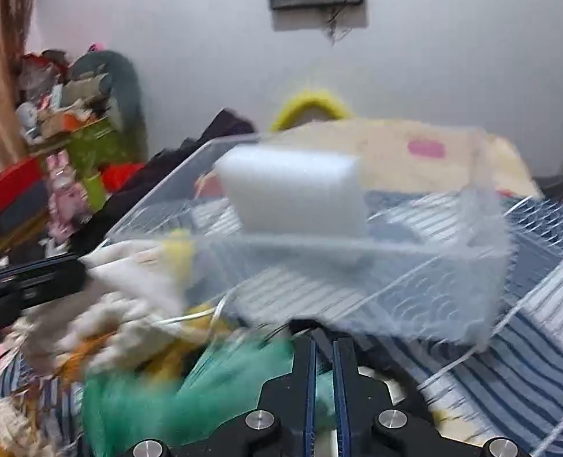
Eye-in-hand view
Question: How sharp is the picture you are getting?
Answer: Rather blurry, especially the green item in front

Question: Checking: how far is the point at column 213, row 389 from my camera right now?
Answer: Around 12.4cm.

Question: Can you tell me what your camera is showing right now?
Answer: My gripper is in front of a clear plastic container with a white block in it, set on striped fabric among green, white and yellow cloth-like items, with a pale wall and a cluttered pile of things behind.

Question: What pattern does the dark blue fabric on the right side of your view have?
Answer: It has lighter stripes running across the dark blue.

